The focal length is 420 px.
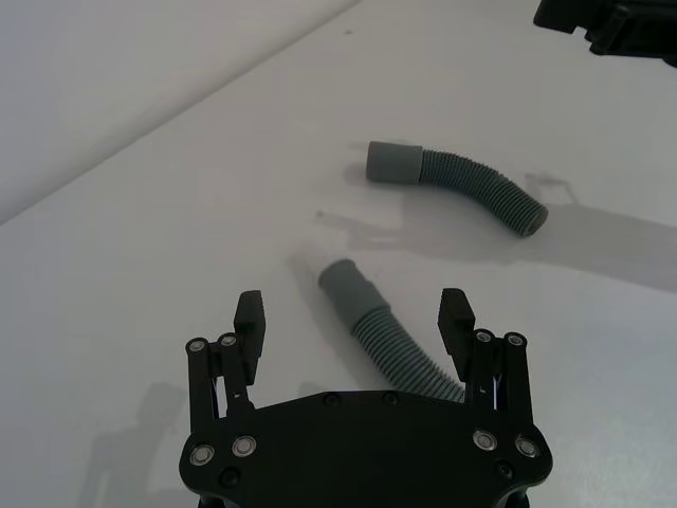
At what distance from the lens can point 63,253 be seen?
0.874 feet

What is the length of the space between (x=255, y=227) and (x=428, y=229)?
0.122m

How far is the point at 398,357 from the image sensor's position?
209mm

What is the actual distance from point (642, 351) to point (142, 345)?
28.9 cm

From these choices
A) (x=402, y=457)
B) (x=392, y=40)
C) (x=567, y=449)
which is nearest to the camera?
(x=402, y=457)

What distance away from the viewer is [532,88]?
0.416m

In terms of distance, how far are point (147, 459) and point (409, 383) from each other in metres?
0.130

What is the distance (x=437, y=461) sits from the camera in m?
0.086

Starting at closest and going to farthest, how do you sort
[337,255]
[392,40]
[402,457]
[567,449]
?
1. [402,457]
2. [567,449]
3. [337,255]
4. [392,40]

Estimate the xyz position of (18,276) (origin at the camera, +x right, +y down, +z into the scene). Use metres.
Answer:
(-0.197, 0.013, 0.254)

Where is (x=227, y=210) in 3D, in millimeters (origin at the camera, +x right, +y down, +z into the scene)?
(-78, -32, 297)

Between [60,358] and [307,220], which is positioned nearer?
[60,358]

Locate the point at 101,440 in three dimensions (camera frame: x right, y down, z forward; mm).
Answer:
(-115, 90, 200)

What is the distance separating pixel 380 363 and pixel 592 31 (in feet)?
0.623

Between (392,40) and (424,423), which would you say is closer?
(424,423)

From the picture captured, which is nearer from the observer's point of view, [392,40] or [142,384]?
[142,384]

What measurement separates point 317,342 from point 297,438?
14.7cm

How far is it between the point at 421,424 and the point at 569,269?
0.757ft

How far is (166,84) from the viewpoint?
36.4cm

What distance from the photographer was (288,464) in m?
0.086

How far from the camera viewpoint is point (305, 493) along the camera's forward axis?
8.0 centimetres

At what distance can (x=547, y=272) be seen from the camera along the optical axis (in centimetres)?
27.5

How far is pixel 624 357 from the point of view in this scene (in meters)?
0.239
